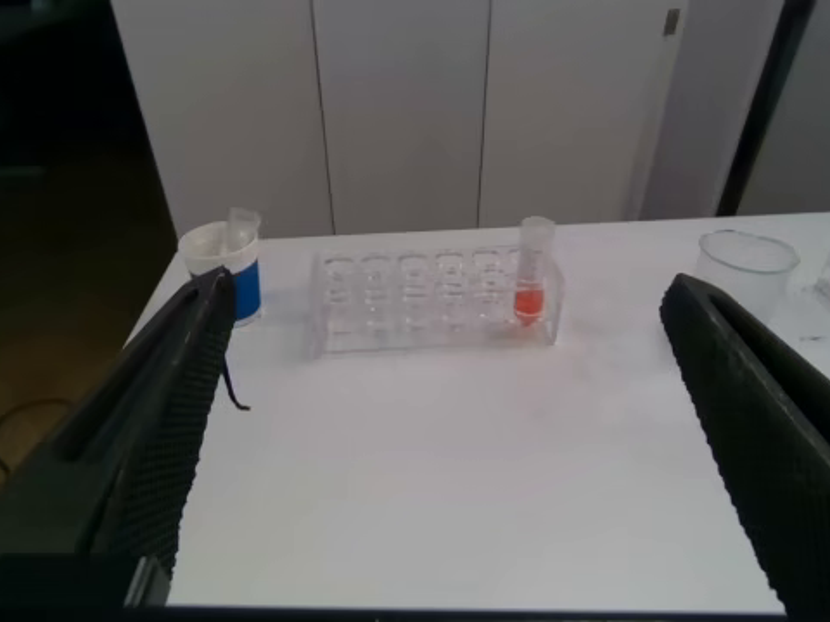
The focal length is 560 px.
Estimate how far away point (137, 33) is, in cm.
110.7
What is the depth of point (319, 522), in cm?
40.2
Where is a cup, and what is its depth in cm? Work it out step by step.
Pixel: (220, 242)
Opposite edges: (212, 223), (259, 312)
Size in the image = √((259 − 212)² + (312 − 223)²) = 101 px
Real size ≈ 10.4 cm
Distance from the camera = focal length × real size ÷ size in the image = 560 × 10.4 ÷ 101 = 57.7 cm
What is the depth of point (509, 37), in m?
1.21
